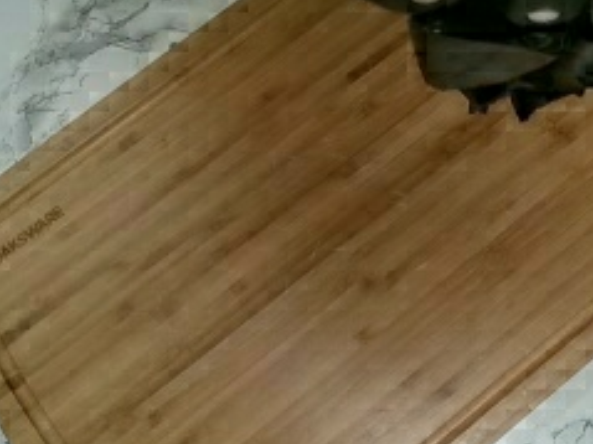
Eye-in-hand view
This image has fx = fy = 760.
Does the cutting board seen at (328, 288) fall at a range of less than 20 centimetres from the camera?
No
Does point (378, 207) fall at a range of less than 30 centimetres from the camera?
No
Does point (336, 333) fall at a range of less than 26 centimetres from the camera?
No
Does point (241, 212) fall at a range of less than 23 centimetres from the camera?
No
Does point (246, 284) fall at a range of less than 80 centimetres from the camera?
Yes
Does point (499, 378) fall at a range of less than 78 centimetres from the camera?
Yes
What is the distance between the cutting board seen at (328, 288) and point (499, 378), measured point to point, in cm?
~10.7 centimetres
